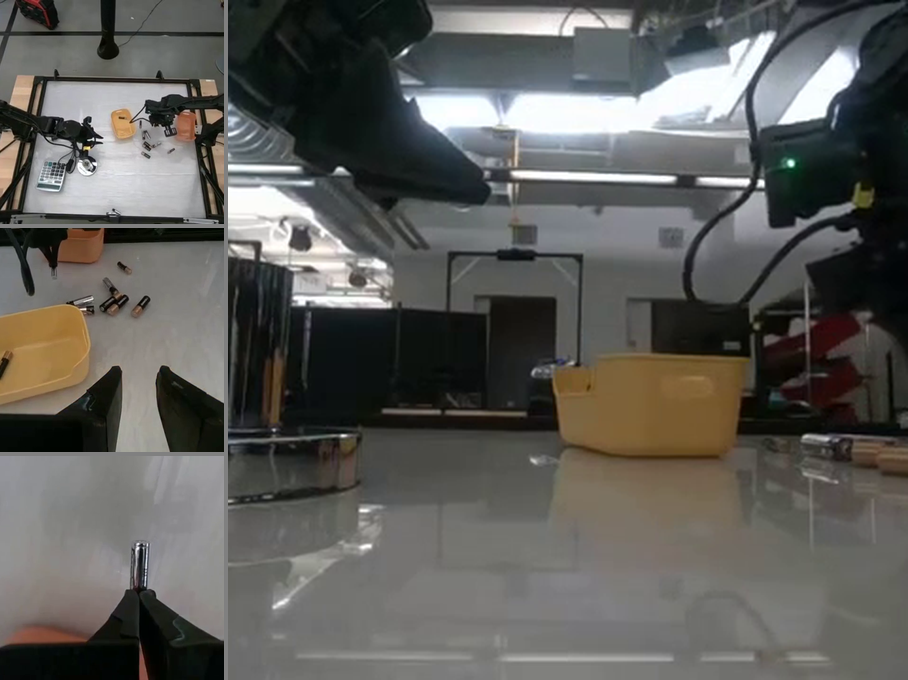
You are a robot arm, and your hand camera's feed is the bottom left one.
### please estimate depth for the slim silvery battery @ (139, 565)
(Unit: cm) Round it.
Roughly 11 centimeters

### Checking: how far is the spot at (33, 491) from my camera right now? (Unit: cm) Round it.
Roughly 12 centimeters

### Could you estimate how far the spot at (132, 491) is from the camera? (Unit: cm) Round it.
Roughly 12 centimeters

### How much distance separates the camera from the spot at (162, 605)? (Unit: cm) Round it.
Roughly 9 centimeters

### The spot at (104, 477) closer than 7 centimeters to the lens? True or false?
False

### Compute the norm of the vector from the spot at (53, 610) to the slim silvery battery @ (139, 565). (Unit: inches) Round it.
Roughly 3 inches

